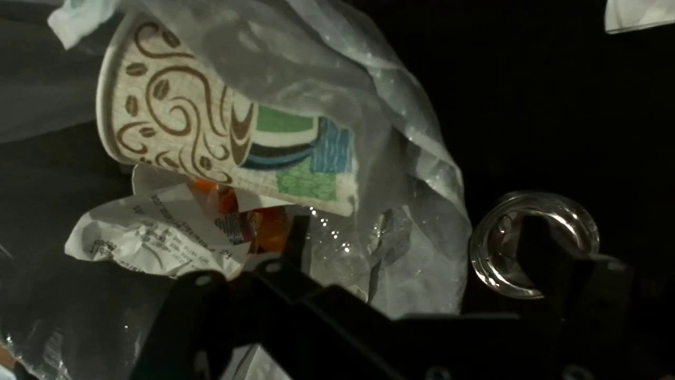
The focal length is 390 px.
Question: Depth to the surface at (312, 230), please. Give it in m. Just the number.
Answer: 0.25

Question: Could you estimate how far the patterned cup at (211, 121) is from the camera (m)? Just the number.
Answer: 0.16

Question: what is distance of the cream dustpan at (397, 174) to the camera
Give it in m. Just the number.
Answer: No cream dustpan in view.

